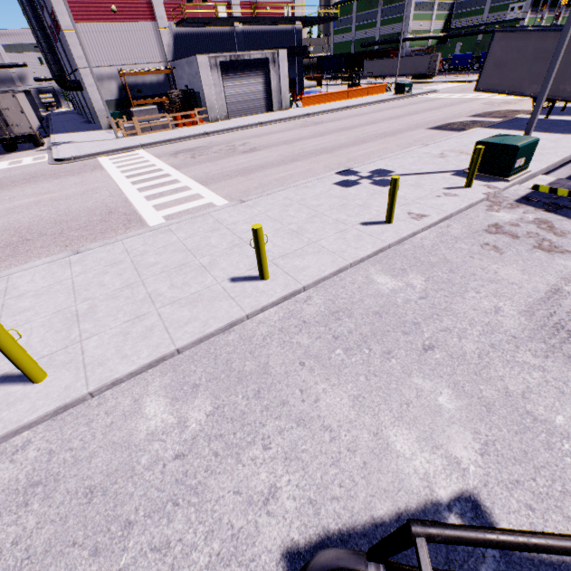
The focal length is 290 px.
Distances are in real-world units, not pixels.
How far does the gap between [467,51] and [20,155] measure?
8289cm

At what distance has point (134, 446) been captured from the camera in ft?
11.9

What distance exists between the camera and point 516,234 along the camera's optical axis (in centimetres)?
701

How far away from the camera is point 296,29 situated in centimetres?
3447

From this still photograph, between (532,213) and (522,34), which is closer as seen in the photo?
(532,213)

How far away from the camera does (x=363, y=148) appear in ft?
50.9

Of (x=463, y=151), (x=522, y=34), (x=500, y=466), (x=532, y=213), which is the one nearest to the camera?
(x=500, y=466)

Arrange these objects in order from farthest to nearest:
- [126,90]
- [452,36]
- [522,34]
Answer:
[452,36] > [126,90] > [522,34]

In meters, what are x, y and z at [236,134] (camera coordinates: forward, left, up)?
(22.29, 3.75, 11.60)

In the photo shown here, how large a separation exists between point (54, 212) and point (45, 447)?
35.4ft

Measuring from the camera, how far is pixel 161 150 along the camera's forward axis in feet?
63.8

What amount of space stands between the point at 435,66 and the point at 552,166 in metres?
52.5

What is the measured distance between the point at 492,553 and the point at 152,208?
1185cm

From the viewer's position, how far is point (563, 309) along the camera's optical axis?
4947 millimetres

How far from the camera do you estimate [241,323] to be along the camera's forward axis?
5277 mm

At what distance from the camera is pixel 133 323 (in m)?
5.29

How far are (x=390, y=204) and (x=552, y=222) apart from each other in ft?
13.6

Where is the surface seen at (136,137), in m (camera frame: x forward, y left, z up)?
(23.42, 12.05, 11.97)

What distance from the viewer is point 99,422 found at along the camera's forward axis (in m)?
3.94

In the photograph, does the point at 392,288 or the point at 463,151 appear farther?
the point at 463,151

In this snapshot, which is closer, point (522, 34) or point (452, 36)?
point (522, 34)

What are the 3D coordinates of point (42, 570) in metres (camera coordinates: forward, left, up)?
(2.75, 2.32, -2.73)

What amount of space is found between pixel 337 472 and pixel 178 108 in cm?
3209
